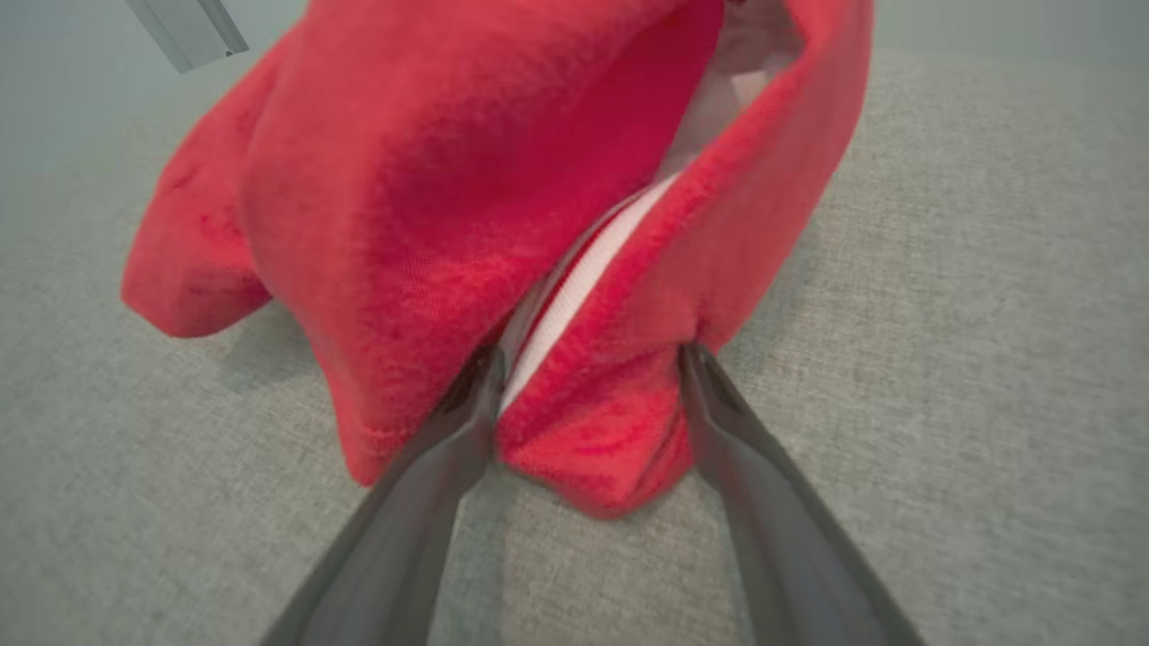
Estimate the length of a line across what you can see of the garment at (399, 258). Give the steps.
Physical span ≈ 15.5 cm
Edge pixels: (128, 258), (784, 258)
Span in pixels = 784 - 128 = 656 px
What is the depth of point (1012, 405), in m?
0.093
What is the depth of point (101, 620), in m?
0.099
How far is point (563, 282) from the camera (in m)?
0.087
